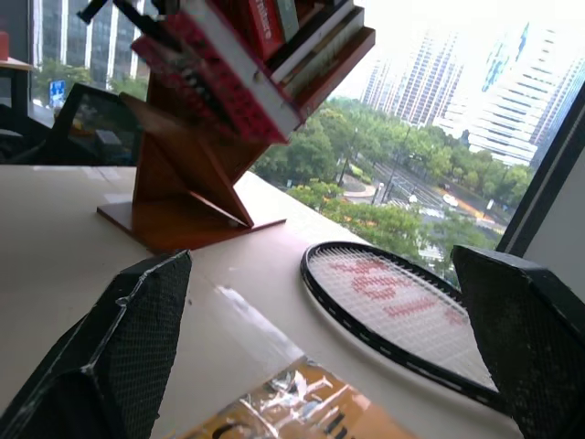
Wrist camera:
Which is closest to the camera between the point at <398, 281> and the book at pixel <228, 79>? The book at pixel <228, 79> is closest.
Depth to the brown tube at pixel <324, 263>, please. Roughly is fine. I'd need a view that shows the brown tube, and this one doesn't.
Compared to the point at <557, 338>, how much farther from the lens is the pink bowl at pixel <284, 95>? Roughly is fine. I don't see the pink bowl anywhere in the frame.
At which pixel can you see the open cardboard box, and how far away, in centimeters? I don't see an open cardboard box.
farther from camera: the point at <230, 304> or the point at <217, 220>? Looks like the point at <217, 220>.
What's the z-distance of the bookshelf at pixel <186, 197> from the camera? Roughly is fine. 66 centimeters from the camera.
Is distance camera to the point at <228, 224> smaller than 40 centimeters? No
